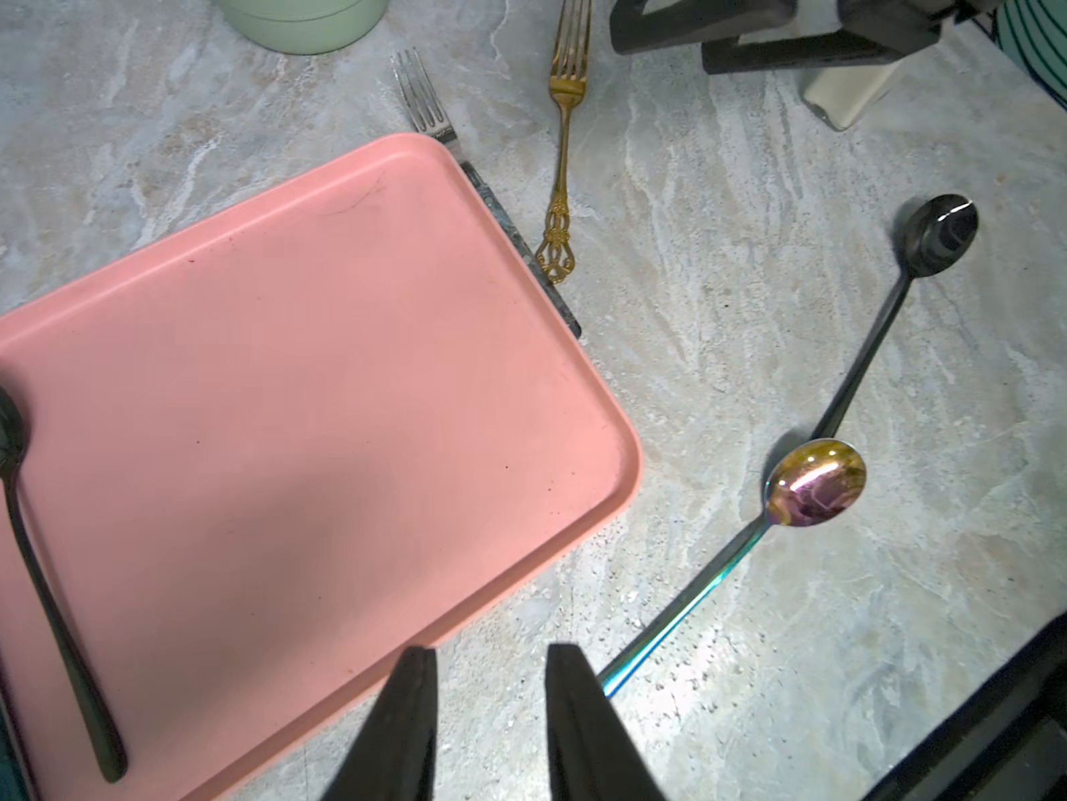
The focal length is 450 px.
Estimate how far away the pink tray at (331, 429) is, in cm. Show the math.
Real size: about 27.3 cm
Edges: (160, 241), (372, 686)
Size in pixels = sqrt((372 - 160)^2 + (686 - 241)^2) = 493 px
Distance = focal length * real size / size in pixels = 450 * 27.3 / 493 = 24.9 cm
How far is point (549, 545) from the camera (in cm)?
24.7
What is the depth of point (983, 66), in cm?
37.5
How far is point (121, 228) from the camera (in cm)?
29.0
